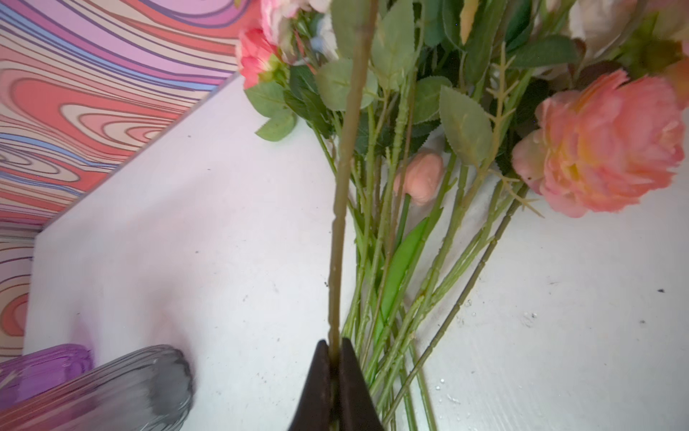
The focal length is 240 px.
### is the surface at (435,156) behind the surface at (275,133) depth-wise
A. Yes B. No
B

### I'm trying to figure out how much farther back the surface at (145,343) is than the surface at (171,371). Any idea?
A. 7.1 cm B. 12.0 cm
A

### Can you tell me which is farther away, the surface at (569,146) or the surface at (471,31)?
A. the surface at (569,146) B. the surface at (471,31)
B

### Tell me the distance from the viewpoint to the surface at (435,34).
A. 6.2 cm B. 17.1 cm C. 10.3 cm D. 28.3 cm
B

